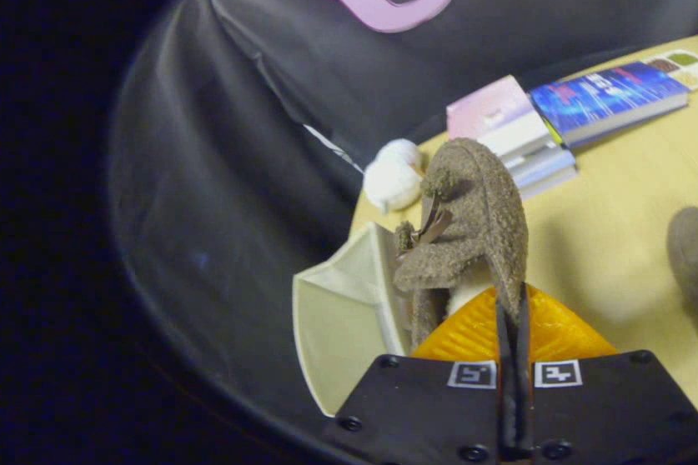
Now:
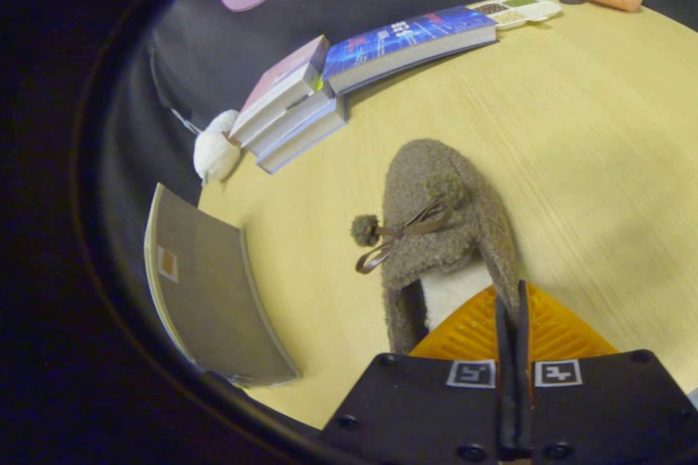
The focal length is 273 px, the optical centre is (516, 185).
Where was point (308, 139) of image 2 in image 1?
[539, 185]
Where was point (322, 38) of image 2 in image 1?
[513, 80]
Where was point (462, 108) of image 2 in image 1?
[691, 171]
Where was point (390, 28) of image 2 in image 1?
[590, 81]
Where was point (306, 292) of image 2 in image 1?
hidden
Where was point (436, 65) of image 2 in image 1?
[648, 125]
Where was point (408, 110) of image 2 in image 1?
[643, 168]
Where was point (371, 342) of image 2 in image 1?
hidden
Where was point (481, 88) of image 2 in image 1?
out of view
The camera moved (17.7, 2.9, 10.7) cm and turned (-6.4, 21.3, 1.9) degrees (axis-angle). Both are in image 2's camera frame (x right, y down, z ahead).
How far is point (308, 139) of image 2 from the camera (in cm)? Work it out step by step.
Same point in image 1: (539, 185)
Lens distortion: too large to triangulate
Depth ≈ 30.6 cm
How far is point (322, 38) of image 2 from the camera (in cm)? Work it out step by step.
Same point in image 1: (513, 80)
Lens distortion: too large to triangulate
Depth ≈ 35.5 cm
